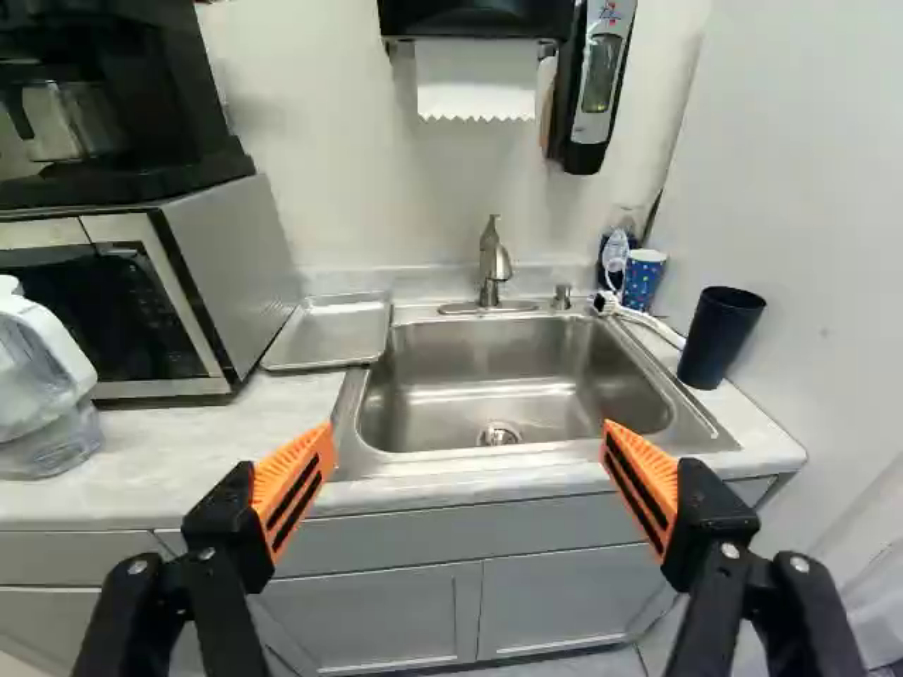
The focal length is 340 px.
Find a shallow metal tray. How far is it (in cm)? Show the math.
Location: (330, 336)
Endpoints: (280, 335), (388, 327)
Size in the image = √((388 - 280)² + (335 - 327)²) = 108 px
True size ≈ 23.7 cm
Distance from the camera = focal length × true size / size in the image = 340 × 23.7 / 108 = 74.6 cm
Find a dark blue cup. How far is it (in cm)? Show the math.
Location: (720, 336)
Endpoints: (690, 385), (738, 289)
Size in the image = √((738 - 690)² + (385 - 289)²) = 107 px
True size ≈ 18.1 cm
Distance from the camera = focal length × true size / size in the image = 340 × 18.1 / 107 = 57.5 cm
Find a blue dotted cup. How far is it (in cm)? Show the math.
Location: (642, 279)
Endpoints: (630, 308), (650, 250)
Size in the image = √((650 - 630)² + (308 - 250)²) = 61 px
True size ≈ 13.9 cm
Distance from the camera = focal length × true size / size in the image = 340 × 13.9 / 61 = 77.5 cm
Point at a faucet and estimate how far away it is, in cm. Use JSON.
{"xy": [494, 265], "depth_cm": 61.5}
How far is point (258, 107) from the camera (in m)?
0.682
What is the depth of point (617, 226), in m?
0.870
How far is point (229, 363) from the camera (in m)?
0.557
